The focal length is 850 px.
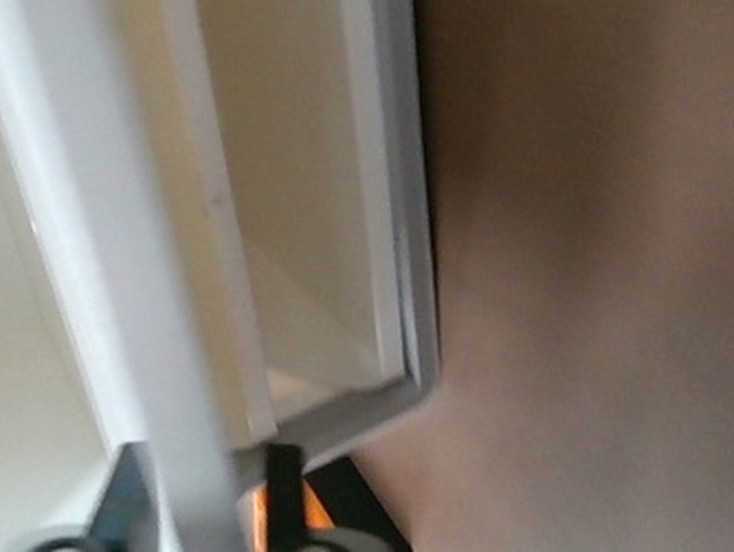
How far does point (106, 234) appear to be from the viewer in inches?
5.10

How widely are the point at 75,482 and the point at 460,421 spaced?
0.564 feet

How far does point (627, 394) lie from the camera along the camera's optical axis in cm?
29.4

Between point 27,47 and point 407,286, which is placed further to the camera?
point 407,286

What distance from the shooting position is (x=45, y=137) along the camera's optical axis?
0.396 ft

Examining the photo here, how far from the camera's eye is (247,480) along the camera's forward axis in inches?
13.19

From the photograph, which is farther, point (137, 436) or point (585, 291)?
point (585, 291)

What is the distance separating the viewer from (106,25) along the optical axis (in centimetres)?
12.0

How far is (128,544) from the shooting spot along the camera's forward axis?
0.428 feet

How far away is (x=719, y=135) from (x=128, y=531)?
175mm

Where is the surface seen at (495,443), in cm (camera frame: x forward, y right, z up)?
(37.8, 5.3, -7.0)

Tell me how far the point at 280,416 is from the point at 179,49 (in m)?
0.18

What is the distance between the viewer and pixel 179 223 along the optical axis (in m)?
0.31

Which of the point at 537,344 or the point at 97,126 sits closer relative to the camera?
the point at 97,126

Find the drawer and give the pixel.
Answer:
(275,106)

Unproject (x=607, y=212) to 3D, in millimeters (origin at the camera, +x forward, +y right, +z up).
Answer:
(271, 73, 20)

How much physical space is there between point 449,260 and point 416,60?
0.08 m

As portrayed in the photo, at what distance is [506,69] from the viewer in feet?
0.94
